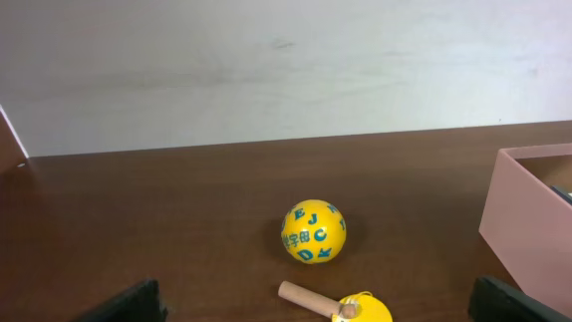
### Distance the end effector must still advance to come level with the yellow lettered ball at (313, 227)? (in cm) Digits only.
18.1

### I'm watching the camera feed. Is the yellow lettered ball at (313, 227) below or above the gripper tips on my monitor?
above

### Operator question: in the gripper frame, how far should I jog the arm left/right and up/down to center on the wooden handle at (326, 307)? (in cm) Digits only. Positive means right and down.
(0.6, 14.6)

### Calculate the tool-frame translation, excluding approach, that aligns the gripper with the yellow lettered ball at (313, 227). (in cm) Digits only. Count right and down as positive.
(-0.5, 10.1)

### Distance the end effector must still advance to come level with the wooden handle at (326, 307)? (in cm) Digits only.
12.8

